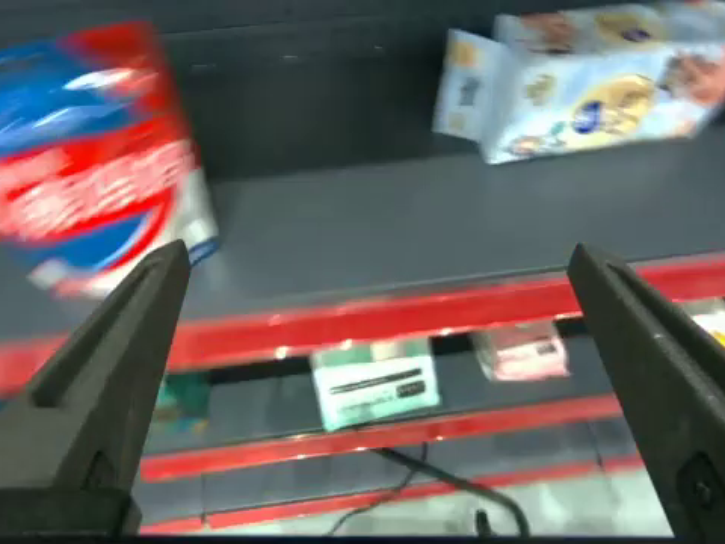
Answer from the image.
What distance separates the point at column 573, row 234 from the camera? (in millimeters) 415 mm
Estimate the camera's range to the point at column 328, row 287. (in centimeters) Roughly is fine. 38 cm
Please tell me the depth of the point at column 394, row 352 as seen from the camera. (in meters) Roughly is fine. 0.72 m
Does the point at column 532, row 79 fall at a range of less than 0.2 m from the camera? no
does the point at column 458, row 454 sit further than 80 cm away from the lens yes
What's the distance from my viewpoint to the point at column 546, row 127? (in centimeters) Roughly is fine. 43 cm
